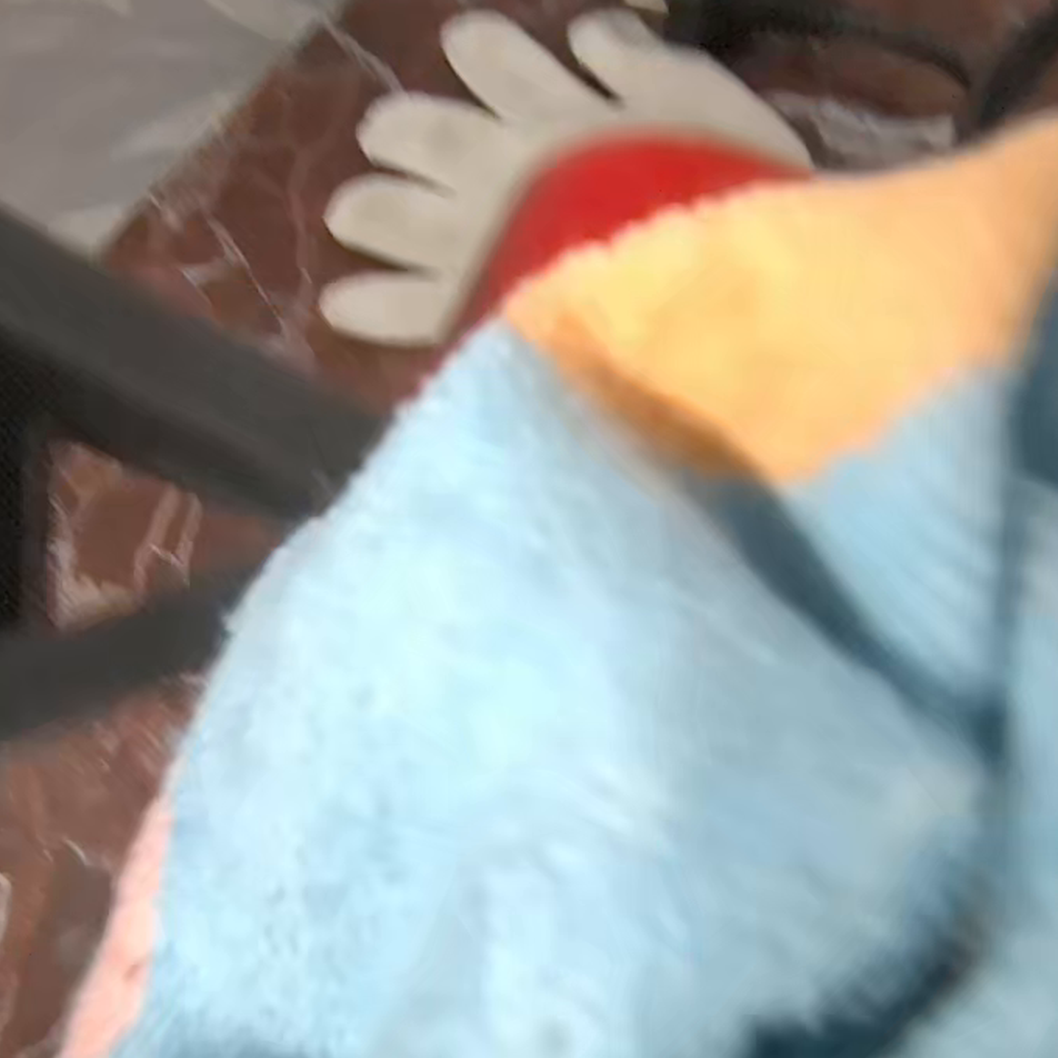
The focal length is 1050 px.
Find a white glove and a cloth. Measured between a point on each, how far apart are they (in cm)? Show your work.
White glove: at (419, 215), depth ≈ 39.5 cm
Cloth: at (834, 559), depth ≈ 6.2 cm
Gap in the image plane ≈ 15.6 cm
Depth gap = 39.5 - 6.2 = 33.3 cm
Total distance = sqrt(gap in the image plane^2 + depth gap^2) = sqrt(15.6^2 + 33.3^2) = 36.8 cm
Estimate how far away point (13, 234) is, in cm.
10.2
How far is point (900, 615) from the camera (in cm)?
6.1
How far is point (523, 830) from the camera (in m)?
0.062
